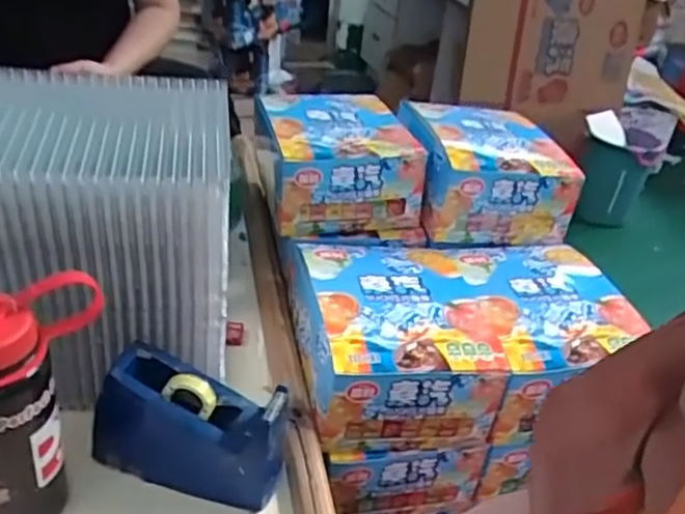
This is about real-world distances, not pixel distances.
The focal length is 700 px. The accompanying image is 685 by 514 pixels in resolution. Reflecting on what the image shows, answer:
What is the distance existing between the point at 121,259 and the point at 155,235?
31mm

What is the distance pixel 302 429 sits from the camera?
0.56 meters

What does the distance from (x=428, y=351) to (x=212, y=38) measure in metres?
1.68

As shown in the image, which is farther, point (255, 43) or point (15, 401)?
point (255, 43)

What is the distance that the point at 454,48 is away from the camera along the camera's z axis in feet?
7.88

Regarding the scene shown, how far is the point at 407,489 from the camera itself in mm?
627

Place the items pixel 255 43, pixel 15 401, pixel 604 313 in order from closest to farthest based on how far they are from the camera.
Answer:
pixel 15 401, pixel 604 313, pixel 255 43

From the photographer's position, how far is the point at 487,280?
67.4 centimetres

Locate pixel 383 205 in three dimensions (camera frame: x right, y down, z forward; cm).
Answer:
(4.3, -5.3, 72.9)

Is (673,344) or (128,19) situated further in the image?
(128,19)

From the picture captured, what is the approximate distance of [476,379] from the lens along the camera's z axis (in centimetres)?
57.4

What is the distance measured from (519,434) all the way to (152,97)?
427 mm

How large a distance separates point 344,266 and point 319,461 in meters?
0.19

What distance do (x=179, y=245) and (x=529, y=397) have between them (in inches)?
12.60

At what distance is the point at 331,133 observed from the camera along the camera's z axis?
738 millimetres

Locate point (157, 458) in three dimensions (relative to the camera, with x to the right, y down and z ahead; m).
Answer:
(-0.135, 0.147, 0.511)

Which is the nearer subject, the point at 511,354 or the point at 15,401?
the point at 15,401

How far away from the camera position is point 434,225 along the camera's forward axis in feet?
2.40

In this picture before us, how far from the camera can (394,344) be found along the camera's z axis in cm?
57.3

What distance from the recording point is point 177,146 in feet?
1.97

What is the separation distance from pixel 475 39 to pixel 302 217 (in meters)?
1.51

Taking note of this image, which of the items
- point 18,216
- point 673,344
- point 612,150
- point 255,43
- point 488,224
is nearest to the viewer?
point 673,344

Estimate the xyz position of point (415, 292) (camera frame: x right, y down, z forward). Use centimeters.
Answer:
(6.6, 3.2, 63.5)
